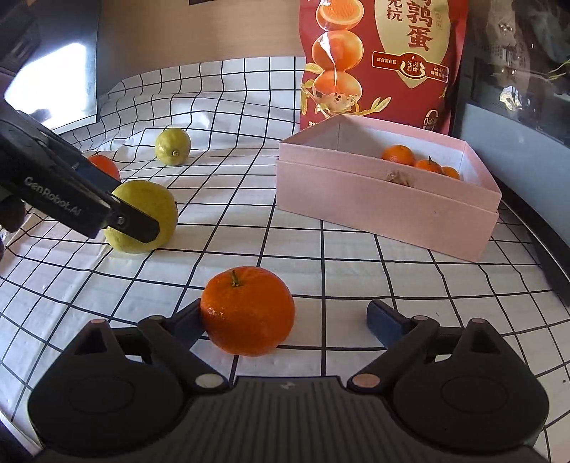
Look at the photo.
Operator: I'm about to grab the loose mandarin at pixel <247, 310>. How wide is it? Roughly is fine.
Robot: 4 cm.
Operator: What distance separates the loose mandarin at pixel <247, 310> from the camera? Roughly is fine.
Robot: 11 cm.
